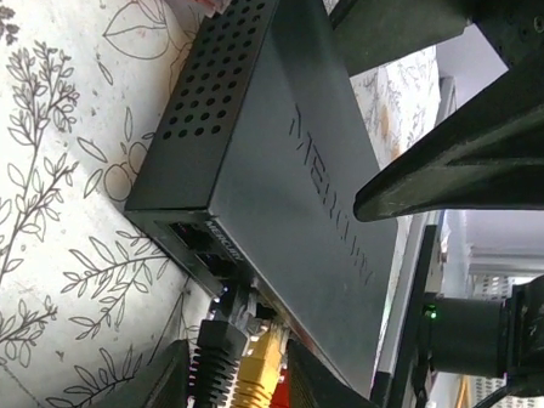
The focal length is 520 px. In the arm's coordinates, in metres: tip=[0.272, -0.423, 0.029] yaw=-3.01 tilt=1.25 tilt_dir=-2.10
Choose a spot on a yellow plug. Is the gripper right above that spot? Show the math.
Yellow plug: pixel (262, 358)
Going straight down, the gripper lands at: (237, 345)
Error right in the image ≈ 0.006 m
Error up in the image ≈ -0.005 m
Image right, in the arm's axes = (cos(yaw), sin(yaw)) = (cos(-3.01), sin(-3.01)) = (-0.991, -0.131)
Image up, in the arm's axes = (-sin(yaw), cos(yaw)) = (0.131, -0.991)
Move = error right × image right + error up × image up = 0.006 × (-0.991, -0.131) + (-0.005) × (0.131, -0.991) = (-0.007, 0.004) m
Target = tip + move = (0.272, -0.423) + (-0.007, 0.004) = (0.265, -0.419) m
Length of the move = √((-0.007)² + 0.004²) = 0.008 m
Lined up (within 0.02 m)? 0.008 < 0.02, so yes
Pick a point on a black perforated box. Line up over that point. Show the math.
Black perforated box: pixel (259, 165)
Going straight down, the gripper lands at: (237, 345)
Error right in the image ≈ -0.006 m (measured in the arm's xy plane; from this camera angle, the point appears right of the landing spot)
Error up in the image ≈ 0.049 m
Image right, in the arm's axes = (cos(yaw), sin(yaw)) = (cos(-3.01), sin(-3.01)) = (-0.991, -0.131)
Image up, in the arm's axes = (-sin(yaw), cos(yaw)) = (0.131, -0.991)
Move = error right × image right + error up × image up = -0.006 × (-0.991, -0.131) + 0.049 × (0.131, -0.991) = (0.012, -0.048) m
Target = tip + move = (0.272, -0.423) + (0.012, -0.048) = (0.284, -0.471) m
Length of the move = √(0.012² + (-0.048)²) = 0.049 m
Lined up to begin with (within 0.02 m)? 0.049 ≥ 0.02, so no
